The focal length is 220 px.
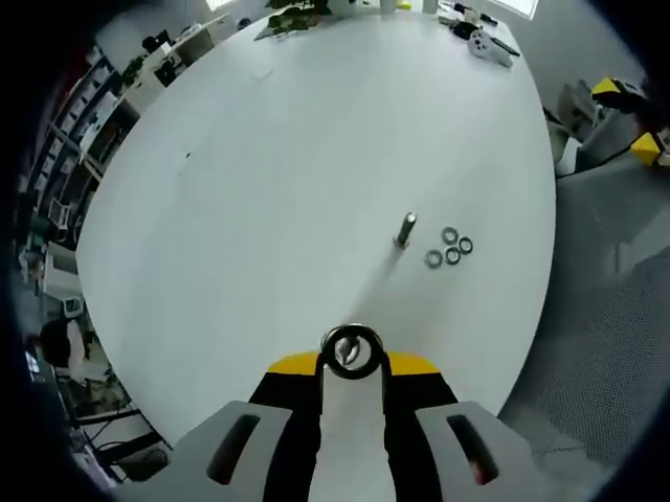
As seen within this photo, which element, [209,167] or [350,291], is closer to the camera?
[350,291]

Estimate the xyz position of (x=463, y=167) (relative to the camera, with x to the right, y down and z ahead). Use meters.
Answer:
(0.143, -0.110, 0.238)

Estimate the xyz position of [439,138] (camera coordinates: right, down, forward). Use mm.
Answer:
(120, -157, 251)

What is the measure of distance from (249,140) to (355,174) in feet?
0.581

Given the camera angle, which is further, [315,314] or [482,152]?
[482,152]

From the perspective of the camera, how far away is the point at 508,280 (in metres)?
0.204

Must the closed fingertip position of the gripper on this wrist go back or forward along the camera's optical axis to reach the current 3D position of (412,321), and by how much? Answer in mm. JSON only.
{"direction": "forward", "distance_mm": 81}

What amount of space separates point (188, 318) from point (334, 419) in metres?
0.216

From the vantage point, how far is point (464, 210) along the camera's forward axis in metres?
0.226

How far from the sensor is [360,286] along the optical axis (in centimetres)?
21.7

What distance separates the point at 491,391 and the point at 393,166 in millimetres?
290

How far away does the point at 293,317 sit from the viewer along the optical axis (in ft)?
0.706

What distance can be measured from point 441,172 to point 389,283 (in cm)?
14.9

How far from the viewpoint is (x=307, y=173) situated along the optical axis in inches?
9.89

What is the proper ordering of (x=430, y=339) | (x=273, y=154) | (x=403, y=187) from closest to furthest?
(x=430, y=339) → (x=403, y=187) → (x=273, y=154)

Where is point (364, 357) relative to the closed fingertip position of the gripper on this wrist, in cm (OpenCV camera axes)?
(1.7, 4.9, 7.7)

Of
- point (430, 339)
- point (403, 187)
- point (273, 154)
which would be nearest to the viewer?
point (430, 339)

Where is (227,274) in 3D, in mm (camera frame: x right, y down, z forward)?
(-143, 23, 231)

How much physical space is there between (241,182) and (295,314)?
185 millimetres

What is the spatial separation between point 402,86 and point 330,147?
18.5 centimetres

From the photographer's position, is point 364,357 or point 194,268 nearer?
point 364,357

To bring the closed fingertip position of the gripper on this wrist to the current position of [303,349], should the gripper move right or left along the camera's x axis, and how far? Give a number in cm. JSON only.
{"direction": "left", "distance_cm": 4.5}

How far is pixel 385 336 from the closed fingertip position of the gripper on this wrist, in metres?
0.093

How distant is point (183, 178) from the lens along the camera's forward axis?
0.276 metres

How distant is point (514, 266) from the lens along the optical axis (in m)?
0.207

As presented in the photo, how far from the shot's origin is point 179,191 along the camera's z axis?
27.0cm

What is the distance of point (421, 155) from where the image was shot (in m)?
0.246
